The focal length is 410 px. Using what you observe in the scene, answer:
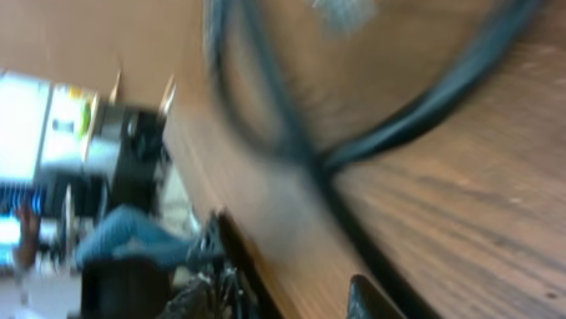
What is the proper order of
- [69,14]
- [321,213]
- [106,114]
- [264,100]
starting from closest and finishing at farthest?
1. [321,213]
2. [264,100]
3. [69,14]
4. [106,114]

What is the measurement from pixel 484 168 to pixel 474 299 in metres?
0.073

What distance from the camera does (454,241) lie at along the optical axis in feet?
0.780

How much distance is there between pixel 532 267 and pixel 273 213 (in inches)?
10.27

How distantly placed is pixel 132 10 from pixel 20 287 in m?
0.589

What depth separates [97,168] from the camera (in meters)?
3.640

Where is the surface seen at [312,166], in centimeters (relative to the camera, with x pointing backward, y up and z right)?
(-37.5, -0.6, 2.7)

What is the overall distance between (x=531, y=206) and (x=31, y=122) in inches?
158.40

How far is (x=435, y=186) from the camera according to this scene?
0.254 m

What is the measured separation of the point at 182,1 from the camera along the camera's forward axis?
0.787 metres

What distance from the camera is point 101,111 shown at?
11.529 feet

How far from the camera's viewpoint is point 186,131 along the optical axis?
73.6 cm

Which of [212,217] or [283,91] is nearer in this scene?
[283,91]

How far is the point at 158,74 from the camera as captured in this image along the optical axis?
82.8 centimetres

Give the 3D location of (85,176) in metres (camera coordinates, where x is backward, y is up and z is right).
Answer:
(-3.576, -0.144, -1.729)

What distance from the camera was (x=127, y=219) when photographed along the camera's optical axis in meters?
1.884

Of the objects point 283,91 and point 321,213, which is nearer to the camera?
point 321,213

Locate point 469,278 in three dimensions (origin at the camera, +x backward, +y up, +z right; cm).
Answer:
(-22.7, -6.7, 10.5)

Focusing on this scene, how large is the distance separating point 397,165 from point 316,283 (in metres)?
0.130

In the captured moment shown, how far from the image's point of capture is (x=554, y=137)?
0.196 meters

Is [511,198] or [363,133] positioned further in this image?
[363,133]

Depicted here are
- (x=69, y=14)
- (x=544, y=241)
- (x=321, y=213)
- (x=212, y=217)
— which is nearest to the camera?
(x=544, y=241)

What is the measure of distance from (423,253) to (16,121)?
156.74 inches
